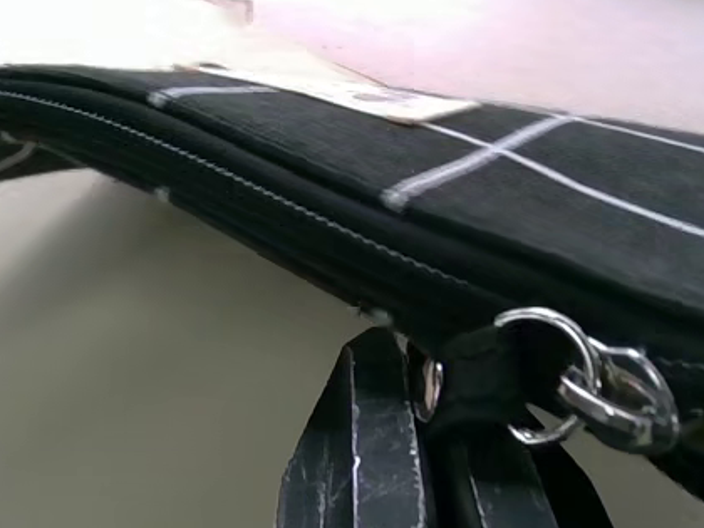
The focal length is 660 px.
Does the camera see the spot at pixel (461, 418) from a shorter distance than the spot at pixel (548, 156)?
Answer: Yes
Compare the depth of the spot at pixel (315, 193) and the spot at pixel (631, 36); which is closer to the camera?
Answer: The spot at pixel (315, 193)
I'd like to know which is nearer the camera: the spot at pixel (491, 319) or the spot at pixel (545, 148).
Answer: The spot at pixel (491, 319)
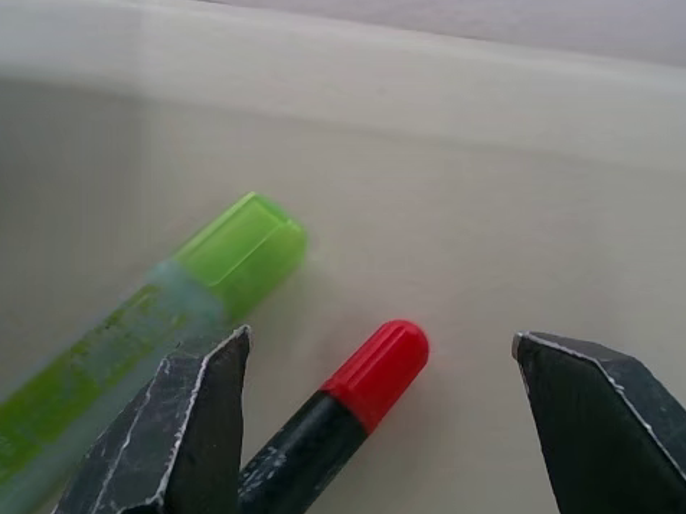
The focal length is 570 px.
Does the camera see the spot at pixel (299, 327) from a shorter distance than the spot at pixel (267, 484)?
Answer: No
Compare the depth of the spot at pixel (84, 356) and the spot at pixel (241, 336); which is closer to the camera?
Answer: The spot at pixel (241, 336)
